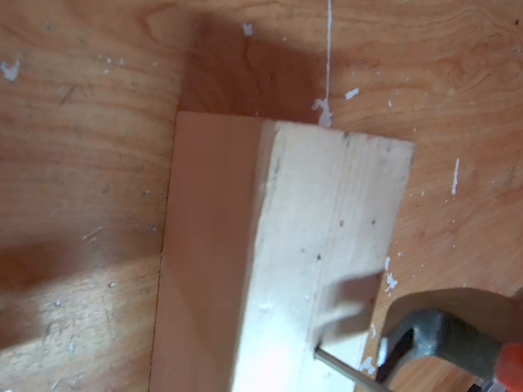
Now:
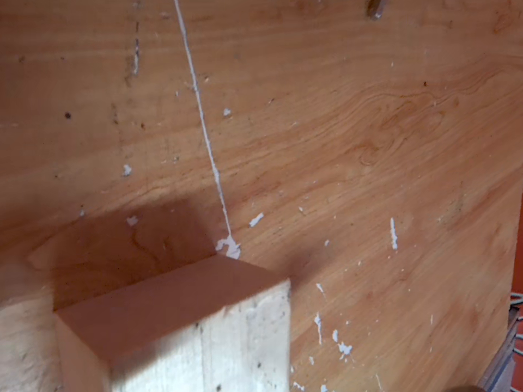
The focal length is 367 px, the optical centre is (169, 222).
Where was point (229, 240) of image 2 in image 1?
[324, 104]
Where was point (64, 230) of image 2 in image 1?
[186, 4]
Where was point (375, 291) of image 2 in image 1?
[428, 231]
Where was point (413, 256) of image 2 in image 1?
[465, 211]
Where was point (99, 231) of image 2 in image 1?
[216, 24]
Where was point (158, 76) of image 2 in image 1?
out of view
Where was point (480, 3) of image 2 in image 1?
out of view
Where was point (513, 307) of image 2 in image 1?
hidden
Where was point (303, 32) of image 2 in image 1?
out of view
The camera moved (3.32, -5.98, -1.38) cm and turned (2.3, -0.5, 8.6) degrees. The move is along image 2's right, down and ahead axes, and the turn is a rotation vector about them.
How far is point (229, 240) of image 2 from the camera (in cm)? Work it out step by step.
Match in image 1: (324, 104)
Lens distortion: small, but non-square pixels can throw off triangulation
Estimated depth ~ 17.5 cm
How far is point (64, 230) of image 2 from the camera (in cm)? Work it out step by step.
Match in image 1: (186, 4)
Lens distortion: small, but non-square pixels can throw off triangulation
Estimated depth ~ 12.6 cm
